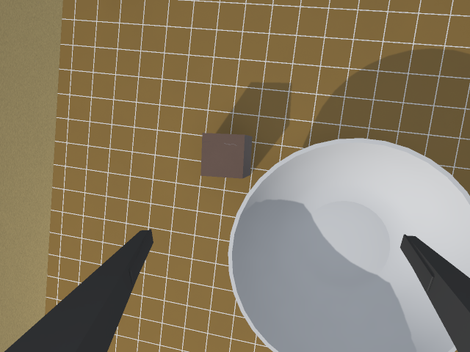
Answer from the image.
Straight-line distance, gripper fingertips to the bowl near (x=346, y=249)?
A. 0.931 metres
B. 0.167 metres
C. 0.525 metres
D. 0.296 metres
B.
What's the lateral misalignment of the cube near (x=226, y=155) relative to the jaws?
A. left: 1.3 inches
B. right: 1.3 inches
A.
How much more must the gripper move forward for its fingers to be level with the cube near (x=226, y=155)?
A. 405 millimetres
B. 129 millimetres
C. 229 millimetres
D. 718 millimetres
B.
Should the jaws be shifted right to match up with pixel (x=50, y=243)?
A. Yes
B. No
B.
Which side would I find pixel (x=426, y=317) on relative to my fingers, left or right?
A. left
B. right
B.
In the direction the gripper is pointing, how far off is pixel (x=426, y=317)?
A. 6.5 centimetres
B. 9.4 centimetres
A.
